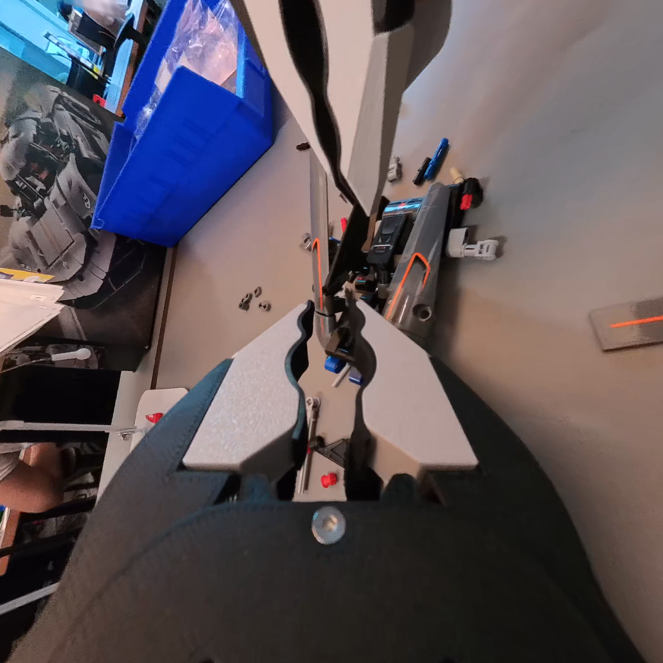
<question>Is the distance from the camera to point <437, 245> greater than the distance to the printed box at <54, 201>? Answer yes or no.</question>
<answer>no</answer>
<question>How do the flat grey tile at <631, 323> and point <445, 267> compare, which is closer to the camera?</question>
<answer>flat grey tile at <631, 323></answer>
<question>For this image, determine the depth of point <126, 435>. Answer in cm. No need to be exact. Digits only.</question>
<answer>36</answer>
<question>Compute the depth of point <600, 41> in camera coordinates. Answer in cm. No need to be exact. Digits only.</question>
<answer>13</answer>
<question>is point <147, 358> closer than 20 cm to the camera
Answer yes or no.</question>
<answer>no</answer>
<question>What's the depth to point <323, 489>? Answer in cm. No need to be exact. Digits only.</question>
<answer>18</answer>
